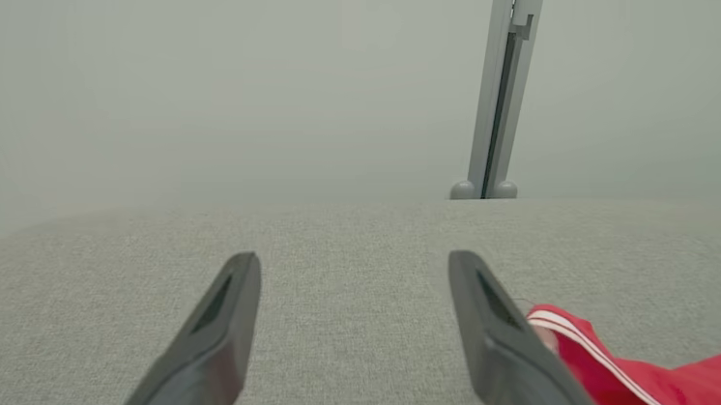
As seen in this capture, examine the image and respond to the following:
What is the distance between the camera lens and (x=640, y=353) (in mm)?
268

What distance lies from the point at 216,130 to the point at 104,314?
483 millimetres

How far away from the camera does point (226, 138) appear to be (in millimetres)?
758

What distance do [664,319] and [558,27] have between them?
53.5 cm

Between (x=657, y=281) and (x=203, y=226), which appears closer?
(x=657, y=281)

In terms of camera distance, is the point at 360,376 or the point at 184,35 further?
the point at 184,35

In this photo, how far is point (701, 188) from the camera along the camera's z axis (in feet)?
2.70

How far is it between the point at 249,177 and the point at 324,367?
57.1 centimetres

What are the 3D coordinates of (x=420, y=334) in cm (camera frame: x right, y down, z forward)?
(3.7, 8.1, 28.4)

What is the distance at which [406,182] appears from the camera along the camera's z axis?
31.88 inches

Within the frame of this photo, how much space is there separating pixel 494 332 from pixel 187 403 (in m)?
0.05

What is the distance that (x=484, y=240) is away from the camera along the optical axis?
15.39 inches

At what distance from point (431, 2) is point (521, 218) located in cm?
39.3

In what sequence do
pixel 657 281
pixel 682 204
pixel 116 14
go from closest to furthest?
pixel 657 281
pixel 682 204
pixel 116 14

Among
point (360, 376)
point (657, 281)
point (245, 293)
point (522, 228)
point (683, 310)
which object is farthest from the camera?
point (522, 228)

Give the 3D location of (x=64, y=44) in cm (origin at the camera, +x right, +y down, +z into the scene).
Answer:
(-42.1, -22.4, 67.9)

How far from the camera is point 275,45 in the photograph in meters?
0.70

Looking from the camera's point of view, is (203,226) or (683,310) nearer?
(683,310)

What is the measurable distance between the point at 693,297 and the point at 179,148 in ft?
2.29

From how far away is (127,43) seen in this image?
2.244 ft

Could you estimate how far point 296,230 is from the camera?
41.3cm

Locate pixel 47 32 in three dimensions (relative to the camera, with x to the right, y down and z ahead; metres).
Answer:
(-0.440, -0.239, 0.671)

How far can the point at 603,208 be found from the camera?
1.499ft
